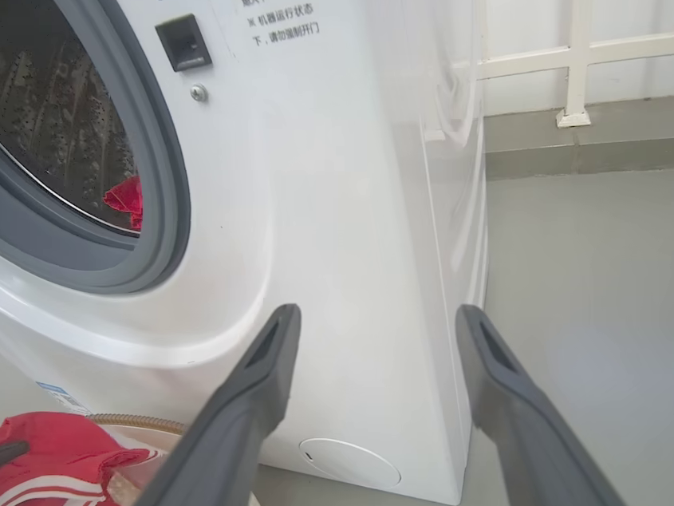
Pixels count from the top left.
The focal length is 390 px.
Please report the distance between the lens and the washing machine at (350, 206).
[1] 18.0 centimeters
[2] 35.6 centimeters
1
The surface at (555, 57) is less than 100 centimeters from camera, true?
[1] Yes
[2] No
1
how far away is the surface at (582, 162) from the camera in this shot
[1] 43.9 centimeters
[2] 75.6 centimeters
2
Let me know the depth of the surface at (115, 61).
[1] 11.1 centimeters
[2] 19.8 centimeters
2
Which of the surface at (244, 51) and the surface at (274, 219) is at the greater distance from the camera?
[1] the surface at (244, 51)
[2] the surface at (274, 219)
2
